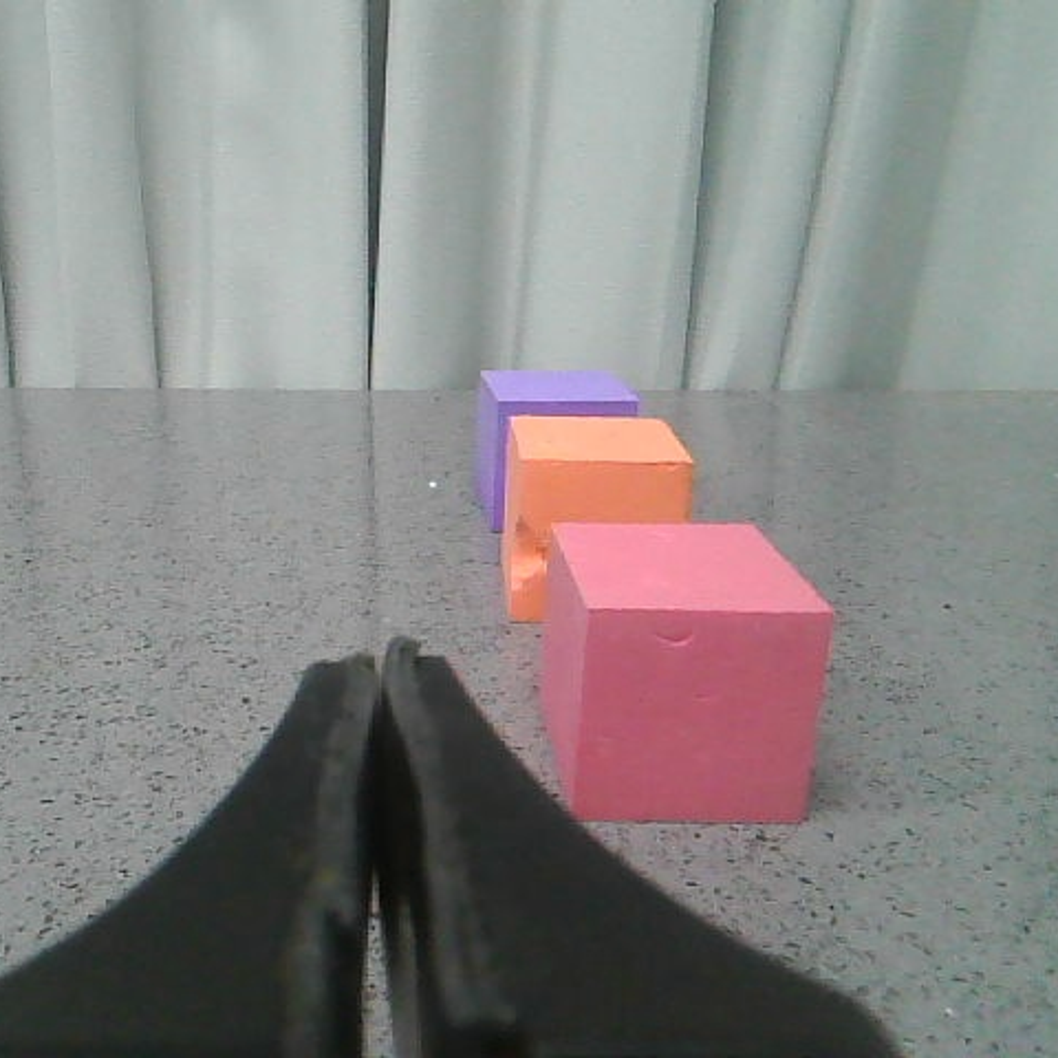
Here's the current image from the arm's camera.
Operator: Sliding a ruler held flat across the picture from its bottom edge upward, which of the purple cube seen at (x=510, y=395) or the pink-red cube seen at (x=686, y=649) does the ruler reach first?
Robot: the pink-red cube
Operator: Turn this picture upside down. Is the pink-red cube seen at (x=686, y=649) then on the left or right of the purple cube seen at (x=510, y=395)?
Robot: left
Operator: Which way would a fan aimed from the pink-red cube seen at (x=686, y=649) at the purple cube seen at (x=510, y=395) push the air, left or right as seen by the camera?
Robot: left
